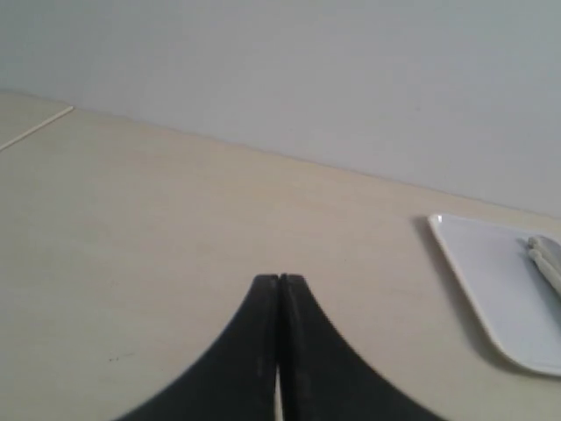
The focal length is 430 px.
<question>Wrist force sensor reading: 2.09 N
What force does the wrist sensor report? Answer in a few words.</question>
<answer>2.09 N</answer>
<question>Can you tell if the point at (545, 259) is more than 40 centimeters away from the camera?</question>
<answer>yep</answer>
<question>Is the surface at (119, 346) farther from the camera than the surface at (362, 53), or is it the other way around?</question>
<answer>surface at (362, 53)</answer>
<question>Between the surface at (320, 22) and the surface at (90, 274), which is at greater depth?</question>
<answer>surface at (320, 22)</answer>
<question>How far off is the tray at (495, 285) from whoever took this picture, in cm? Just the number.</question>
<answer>49.1</answer>
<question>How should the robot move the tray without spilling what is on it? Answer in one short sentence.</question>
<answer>Keep it level and slide it slowly across the table.</answer>
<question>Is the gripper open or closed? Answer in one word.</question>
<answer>Closed</answer>
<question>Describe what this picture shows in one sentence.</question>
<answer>A dark gripper reaches over a mostly bare, light wood-coloured table with a whitish tray holding a pale object at the right edge and a thin, pale strip at the far left, against a plain grey background.</answer>
